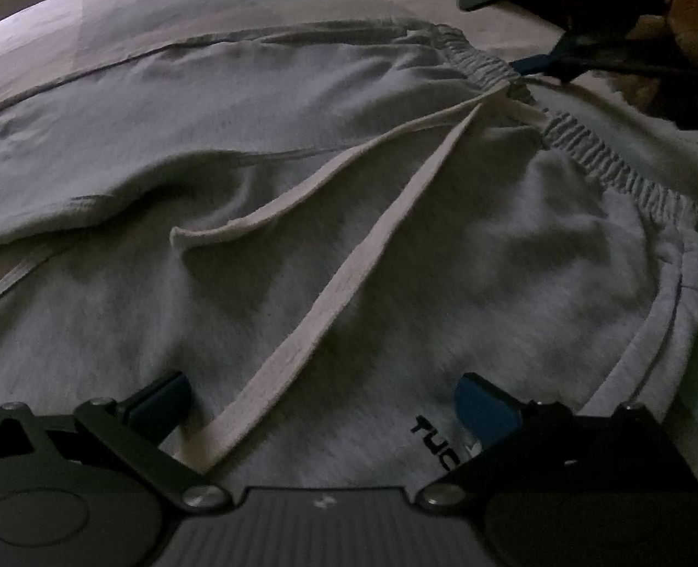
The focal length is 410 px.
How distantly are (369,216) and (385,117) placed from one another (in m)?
0.087

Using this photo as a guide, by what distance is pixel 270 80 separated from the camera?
0.935 ft

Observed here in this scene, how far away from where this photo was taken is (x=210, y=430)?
130mm

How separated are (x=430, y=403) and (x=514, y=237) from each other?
0.331 feet

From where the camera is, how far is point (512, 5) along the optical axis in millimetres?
558

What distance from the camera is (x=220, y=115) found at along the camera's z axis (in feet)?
0.814

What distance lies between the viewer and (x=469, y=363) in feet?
0.507

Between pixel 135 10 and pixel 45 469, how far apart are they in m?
0.665

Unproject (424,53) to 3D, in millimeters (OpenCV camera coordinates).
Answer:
(70, -206, 324)

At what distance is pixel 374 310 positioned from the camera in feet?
0.544

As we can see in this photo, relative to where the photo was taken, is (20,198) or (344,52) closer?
(20,198)

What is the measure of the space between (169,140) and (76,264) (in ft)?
0.343

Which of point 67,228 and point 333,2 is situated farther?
point 333,2

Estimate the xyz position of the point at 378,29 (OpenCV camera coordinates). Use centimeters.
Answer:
(3.2, -24.8, 34.5)

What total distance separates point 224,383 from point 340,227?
0.287 feet

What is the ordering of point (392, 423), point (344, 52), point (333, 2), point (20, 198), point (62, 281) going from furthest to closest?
point (333, 2) → point (344, 52) → point (20, 198) → point (62, 281) → point (392, 423)

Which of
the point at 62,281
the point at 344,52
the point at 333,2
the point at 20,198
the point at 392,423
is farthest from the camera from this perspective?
the point at 333,2

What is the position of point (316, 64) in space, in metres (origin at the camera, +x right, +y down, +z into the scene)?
(-0.025, -0.182, 0.307)

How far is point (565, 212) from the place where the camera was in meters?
0.210

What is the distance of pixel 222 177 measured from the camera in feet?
0.653

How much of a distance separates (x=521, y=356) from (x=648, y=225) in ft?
0.465

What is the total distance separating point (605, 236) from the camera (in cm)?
20.4

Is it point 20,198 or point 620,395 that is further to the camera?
point 20,198
